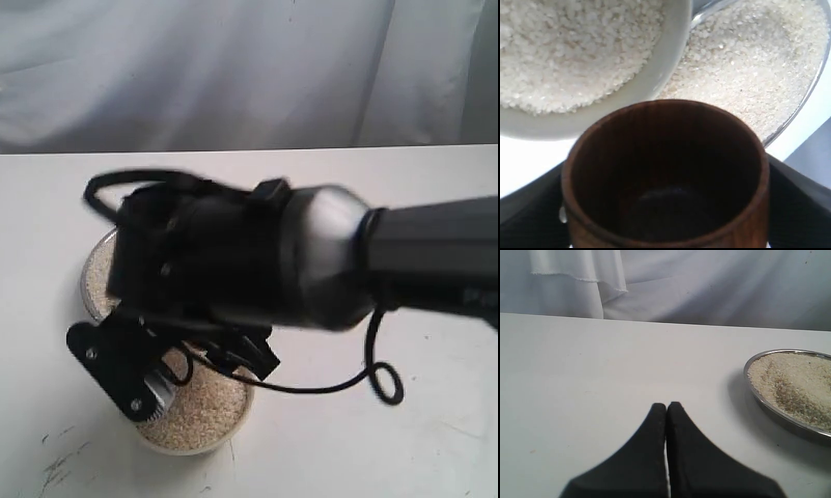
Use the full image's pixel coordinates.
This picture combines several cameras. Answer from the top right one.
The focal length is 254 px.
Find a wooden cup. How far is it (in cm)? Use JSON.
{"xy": [665, 170], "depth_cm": 13.0}
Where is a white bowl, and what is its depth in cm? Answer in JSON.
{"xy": [673, 56], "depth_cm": 15.4}
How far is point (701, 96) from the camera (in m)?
0.213
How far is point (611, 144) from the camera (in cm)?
11.2
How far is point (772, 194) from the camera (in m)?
0.094
